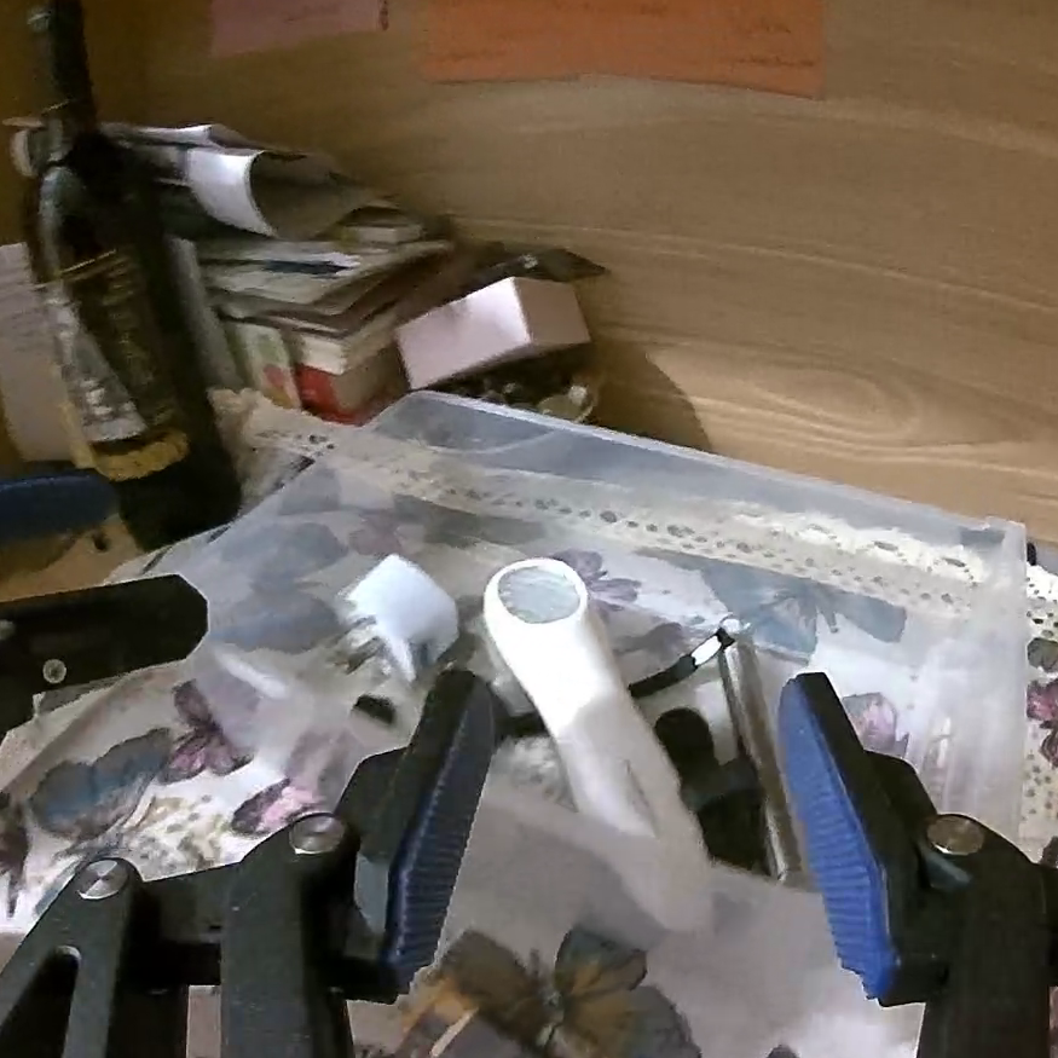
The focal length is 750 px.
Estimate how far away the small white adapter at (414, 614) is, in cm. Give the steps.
Real size ≈ 3.2 cm
Opposite edges: (381, 645), (444, 588)
Size in pixels = √((444 − 381)² + (645 − 588)²) = 85 px
Depth = focal length × real size ÷ size in pixels = 750 × 3.2 ÷ 85 = 28.2 cm
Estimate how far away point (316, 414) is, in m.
0.358
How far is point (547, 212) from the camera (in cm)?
37.5
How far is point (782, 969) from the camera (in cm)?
18.8
